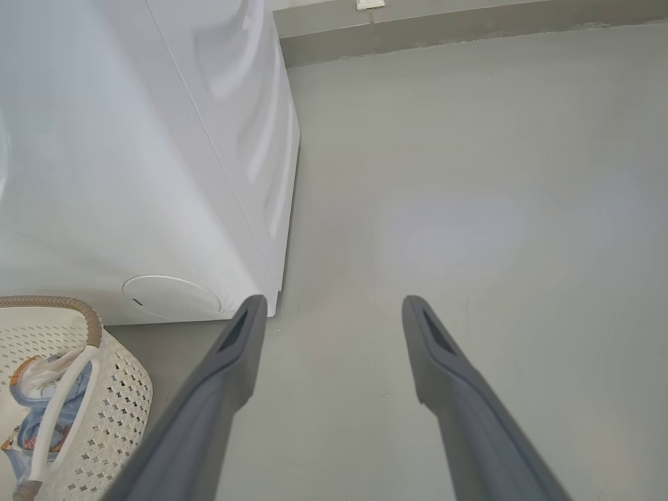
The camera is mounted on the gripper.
[request] Can you tell how far the round cap located at (170, 297) is from the camera?
A: 4 inches
B: 8 inches
C: 15 inches
D: 28 inches
[reply] C: 15 inches
[request] Estimate the camera's range to the point at (82, 362).
A: 11 inches
B: 23 inches
[reply] A: 11 inches
[request] Now determine: the point at (90, 246) or the point at (369, 355), which is farther from the camera?
A: the point at (369, 355)
B: the point at (90, 246)
[reply] A: the point at (369, 355)
[request] Estimate how far the point at (90, 246) lies from the round cap located at (170, 297) in the physical scene.
A: 6 inches
B: 4 inches
C: 3 inches
[reply] B: 4 inches
[request] What distance is there between the point at (82, 362) and the point at (406, 37)?
A: 36 inches
B: 59 inches
[reply] A: 36 inches
[request] What's the distance to the point at (427, 158) from the camera position?
A: 14 inches
B: 5 inches
C: 8 inches
D: 24 inches
[reply] D: 24 inches
[request] Could you estimate how far the point at (385, 372) is from the camera?
A: 62 inches
B: 7 inches
C: 31 inches
D: 15 inches
[reply] D: 15 inches
